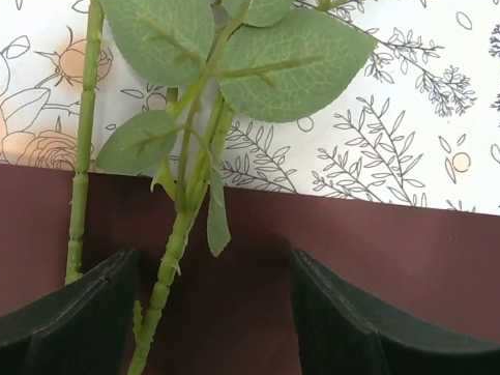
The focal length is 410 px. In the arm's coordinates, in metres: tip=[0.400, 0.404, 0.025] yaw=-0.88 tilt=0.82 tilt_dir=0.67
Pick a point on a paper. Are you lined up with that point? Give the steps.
Paper: pixel (439, 125)
Where the gripper would land if lowered vertically: (211, 256)
Gap right in the image ≈ 0.085 m
Gap up in the image ≈ 0.049 m
Image right, in the arm's axes = (cos(yaw), sin(yaw)) = (cos(-0.88), sin(-0.88)) = (0.637, -0.771)
Image up, in the arm's axes = (-sin(yaw), cos(yaw)) = (0.771, 0.637)
Move = gap right × image right + gap up × image up = 0.085 × (0.637, -0.771) + 0.049 × (0.771, 0.637) = (0.092, -0.034) m
Target = tip + move = (0.400, 0.404) + (0.092, -0.034) = (0.492, 0.370) m
Length of the move = √(0.092² + (-0.034)²) = 0.098 m
Lined up (within 0.02 m)? 0.098 ≥ 0.02, so no
